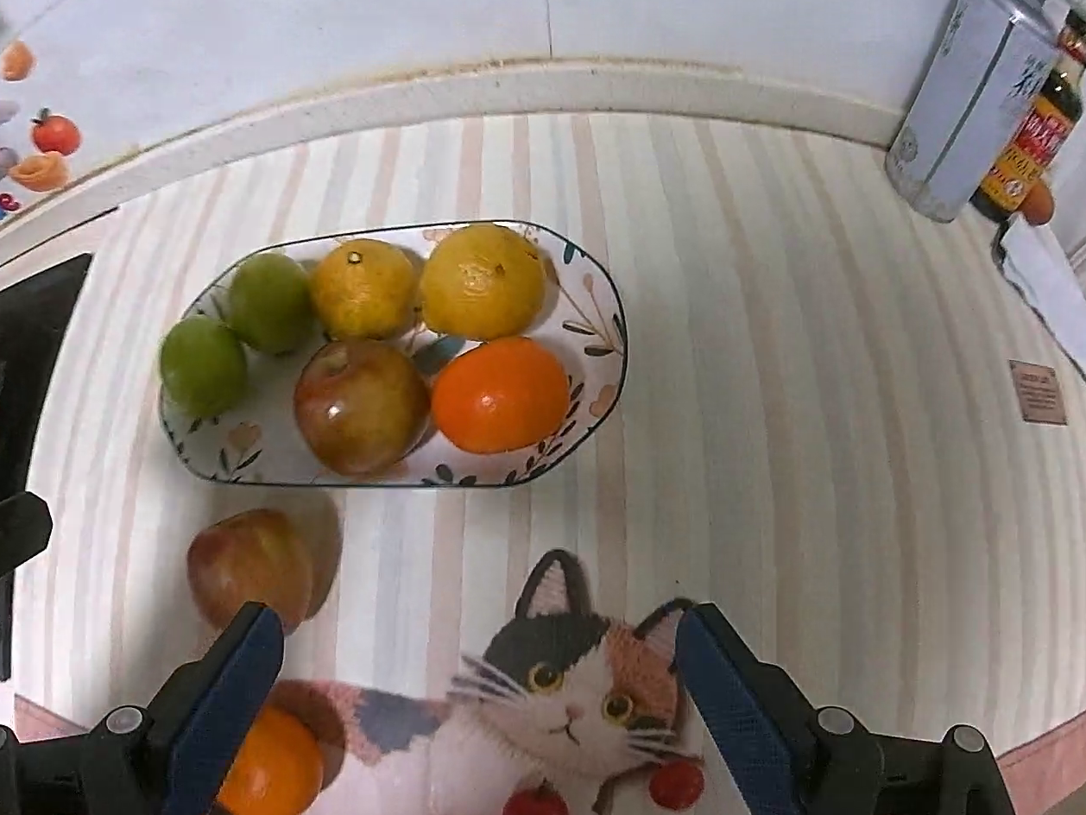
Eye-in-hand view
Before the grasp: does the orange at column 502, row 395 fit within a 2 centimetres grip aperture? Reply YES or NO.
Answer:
NO
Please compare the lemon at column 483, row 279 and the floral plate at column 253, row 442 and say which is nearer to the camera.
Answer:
lemon
